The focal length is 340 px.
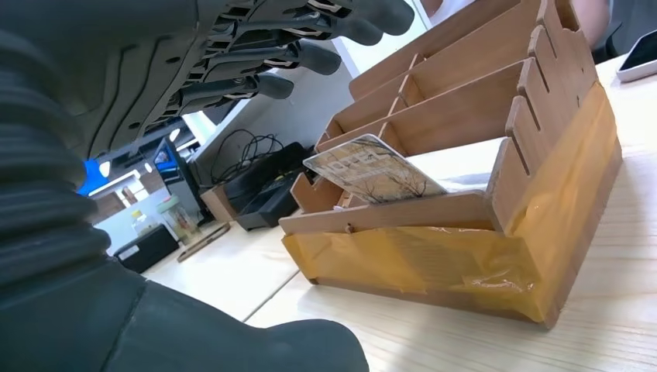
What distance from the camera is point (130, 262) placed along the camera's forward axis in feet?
3.734

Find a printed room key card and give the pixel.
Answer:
(372,167)
